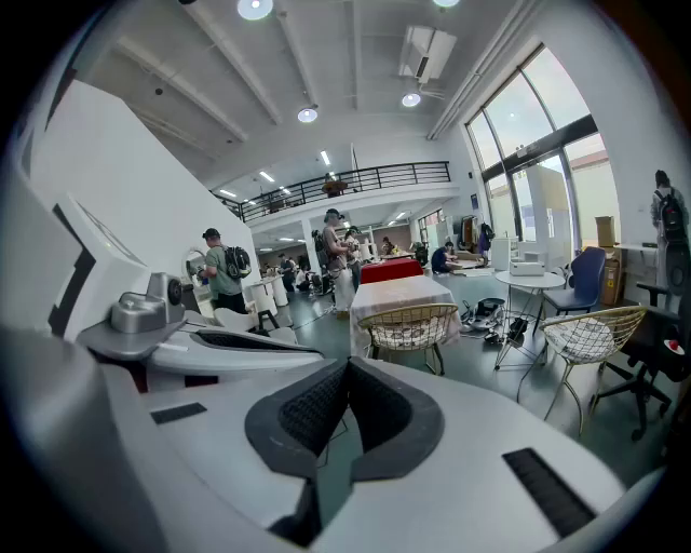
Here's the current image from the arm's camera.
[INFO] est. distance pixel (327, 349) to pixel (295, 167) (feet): 18.6
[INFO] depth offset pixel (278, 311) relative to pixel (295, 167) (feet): -4.5
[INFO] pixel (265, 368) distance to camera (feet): 0.2
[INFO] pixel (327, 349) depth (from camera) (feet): 5.8
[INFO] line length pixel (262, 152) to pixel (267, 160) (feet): 1.0
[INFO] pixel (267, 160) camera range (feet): 13.9
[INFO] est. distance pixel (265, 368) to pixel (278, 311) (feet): 12.2
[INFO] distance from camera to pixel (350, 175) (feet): 15.9
